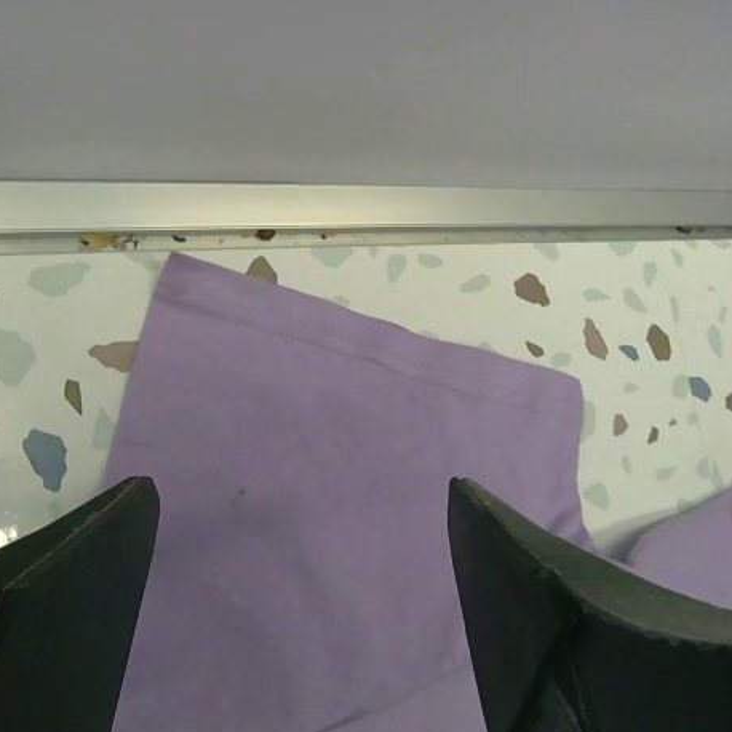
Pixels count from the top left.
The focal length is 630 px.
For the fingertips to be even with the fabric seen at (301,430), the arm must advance 6.9 cm.
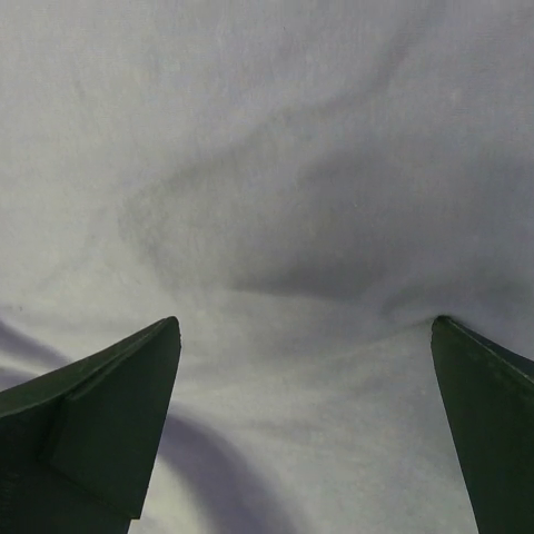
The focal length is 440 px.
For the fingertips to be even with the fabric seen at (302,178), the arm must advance 3.1 cm.
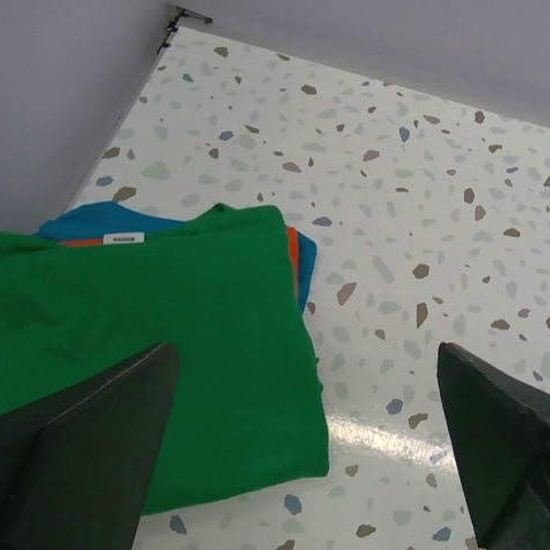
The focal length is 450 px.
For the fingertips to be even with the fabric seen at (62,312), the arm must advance 10.5 cm.
